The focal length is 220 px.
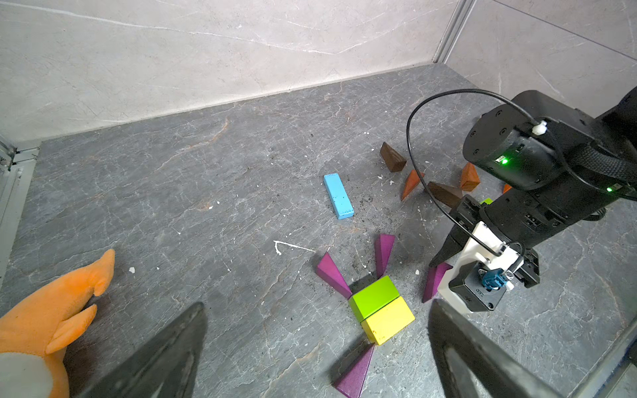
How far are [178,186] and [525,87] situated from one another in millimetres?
926

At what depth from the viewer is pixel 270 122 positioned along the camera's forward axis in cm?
51.6

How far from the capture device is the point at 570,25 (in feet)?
1.754

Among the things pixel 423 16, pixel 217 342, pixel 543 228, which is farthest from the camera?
pixel 423 16

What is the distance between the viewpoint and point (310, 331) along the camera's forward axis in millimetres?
292

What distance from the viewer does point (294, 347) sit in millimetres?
280

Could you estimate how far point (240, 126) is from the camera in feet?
1.630

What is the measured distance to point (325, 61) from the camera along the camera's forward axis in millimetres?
623

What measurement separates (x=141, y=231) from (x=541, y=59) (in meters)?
0.992

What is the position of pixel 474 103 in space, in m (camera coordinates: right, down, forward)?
(0.461, -0.239, 0.651)

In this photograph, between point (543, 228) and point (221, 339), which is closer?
point (543, 228)

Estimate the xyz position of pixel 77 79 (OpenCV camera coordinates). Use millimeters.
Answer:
(-447, -194, 412)

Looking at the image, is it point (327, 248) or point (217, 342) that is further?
point (327, 248)

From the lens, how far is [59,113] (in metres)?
0.431

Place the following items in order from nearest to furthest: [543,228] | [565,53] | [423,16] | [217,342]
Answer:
[543,228], [217,342], [565,53], [423,16]

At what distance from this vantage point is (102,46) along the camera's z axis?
39.9 cm

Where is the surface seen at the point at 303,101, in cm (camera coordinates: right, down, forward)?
(-3.6, -21.4, 57.4)

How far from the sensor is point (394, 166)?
0.451 metres

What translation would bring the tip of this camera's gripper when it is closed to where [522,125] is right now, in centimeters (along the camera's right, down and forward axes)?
(16.9, -10.1, 8.7)

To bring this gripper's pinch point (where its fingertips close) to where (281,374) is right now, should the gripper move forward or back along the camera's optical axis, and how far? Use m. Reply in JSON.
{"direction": "forward", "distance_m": 0.169}

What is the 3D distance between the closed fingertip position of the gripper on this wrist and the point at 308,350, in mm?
231

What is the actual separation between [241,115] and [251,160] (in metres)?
0.138

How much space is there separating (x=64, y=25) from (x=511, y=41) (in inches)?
40.33

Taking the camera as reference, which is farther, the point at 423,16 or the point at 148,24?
the point at 423,16

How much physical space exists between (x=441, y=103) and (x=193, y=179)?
656 millimetres

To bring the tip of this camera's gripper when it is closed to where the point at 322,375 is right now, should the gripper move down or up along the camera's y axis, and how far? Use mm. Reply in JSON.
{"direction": "down", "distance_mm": 159}

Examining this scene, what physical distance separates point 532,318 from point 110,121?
84.0 cm
